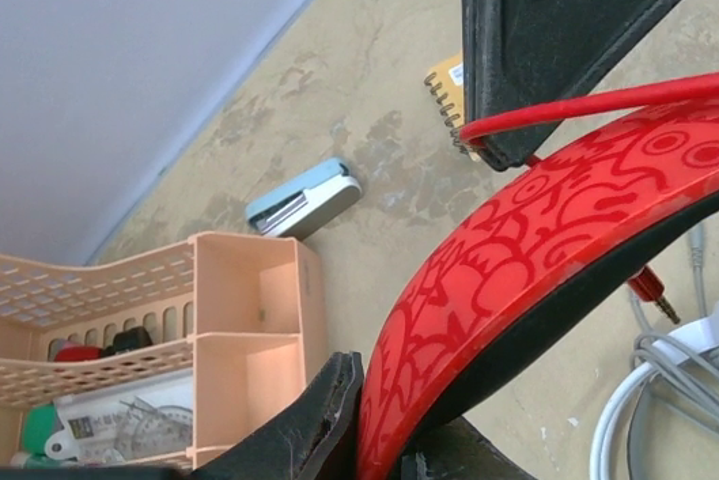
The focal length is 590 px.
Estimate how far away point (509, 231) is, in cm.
8.3
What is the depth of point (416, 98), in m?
0.54
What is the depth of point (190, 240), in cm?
45.4
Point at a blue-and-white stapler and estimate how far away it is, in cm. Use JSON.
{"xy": [310, 200], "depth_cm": 50.4}
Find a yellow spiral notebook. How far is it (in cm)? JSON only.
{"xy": [446, 72], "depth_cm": 51.8}
